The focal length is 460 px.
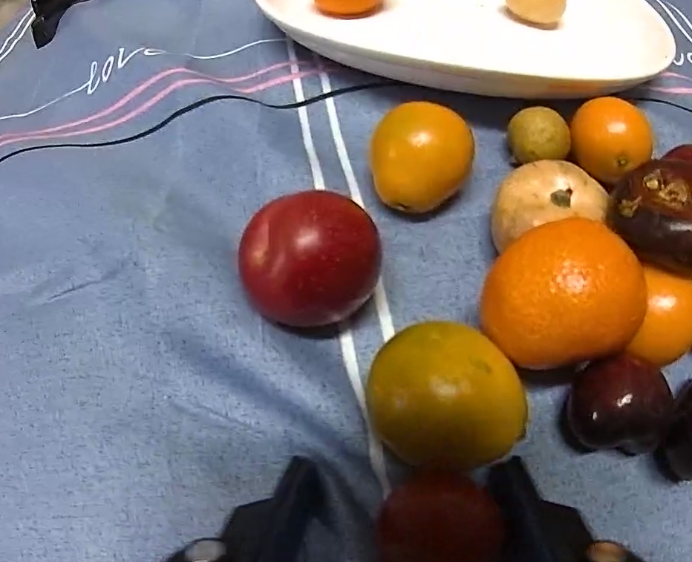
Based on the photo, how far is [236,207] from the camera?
0.562 ft

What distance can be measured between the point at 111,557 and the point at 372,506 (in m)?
0.083

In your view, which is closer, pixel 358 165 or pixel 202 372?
pixel 202 372

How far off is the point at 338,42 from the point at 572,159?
0.111 m

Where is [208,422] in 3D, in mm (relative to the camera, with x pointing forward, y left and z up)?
(127, 42, -41)

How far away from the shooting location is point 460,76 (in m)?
0.169

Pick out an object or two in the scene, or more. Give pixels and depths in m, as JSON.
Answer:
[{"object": "small dark red fruit", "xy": [440, 531], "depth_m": 0.086}, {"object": "white oval plate", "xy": [465, 27], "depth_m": 0.235}, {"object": "yellow-green orange", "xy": [446, 395], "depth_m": 0.096}]

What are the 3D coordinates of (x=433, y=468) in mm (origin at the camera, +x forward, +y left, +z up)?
(100, -20, -44)

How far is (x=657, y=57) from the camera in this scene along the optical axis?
0.610ft

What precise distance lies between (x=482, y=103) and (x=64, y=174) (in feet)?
0.673

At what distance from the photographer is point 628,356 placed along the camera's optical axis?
109mm

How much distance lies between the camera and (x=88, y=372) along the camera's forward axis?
13.9 centimetres

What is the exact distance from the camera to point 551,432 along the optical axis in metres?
0.117

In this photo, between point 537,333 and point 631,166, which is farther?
point 631,166

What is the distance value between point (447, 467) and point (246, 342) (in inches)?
2.83

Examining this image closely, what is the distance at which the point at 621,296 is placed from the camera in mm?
95

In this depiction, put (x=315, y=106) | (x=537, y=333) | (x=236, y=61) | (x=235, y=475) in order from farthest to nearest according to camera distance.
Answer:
(x=236, y=61) → (x=315, y=106) → (x=235, y=475) → (x=537, y=333)

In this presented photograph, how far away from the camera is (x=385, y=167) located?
15.3cm
